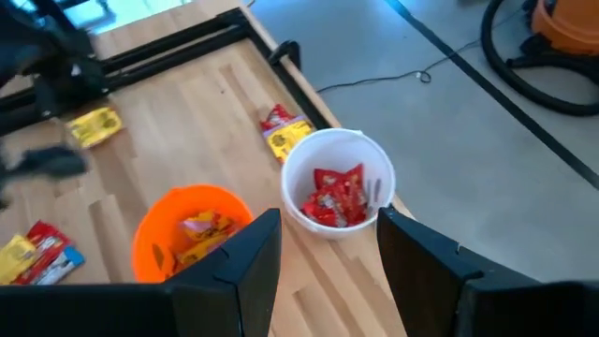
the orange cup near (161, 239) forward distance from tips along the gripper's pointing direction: 250 mm.
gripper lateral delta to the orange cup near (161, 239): 204 mm left.
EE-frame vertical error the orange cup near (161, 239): 176 mm down.
